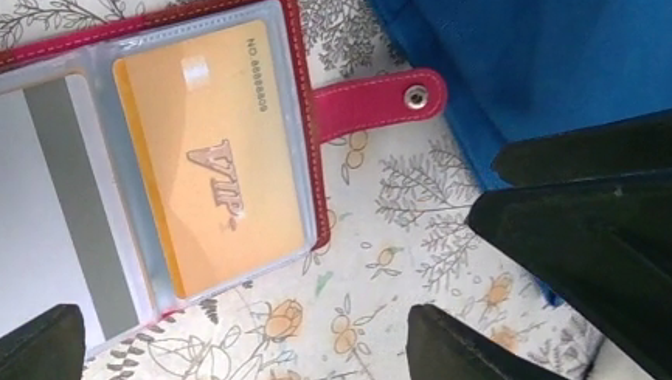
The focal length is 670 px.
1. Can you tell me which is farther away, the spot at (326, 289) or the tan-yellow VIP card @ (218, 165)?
the spot at (326, 289)
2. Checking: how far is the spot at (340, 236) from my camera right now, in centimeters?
28.6 cm
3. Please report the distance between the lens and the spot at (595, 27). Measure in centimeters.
30.8 cm
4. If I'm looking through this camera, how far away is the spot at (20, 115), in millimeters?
181 mm
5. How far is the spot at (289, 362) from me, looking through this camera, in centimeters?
28.4 cm
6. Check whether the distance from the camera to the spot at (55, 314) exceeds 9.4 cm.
yes
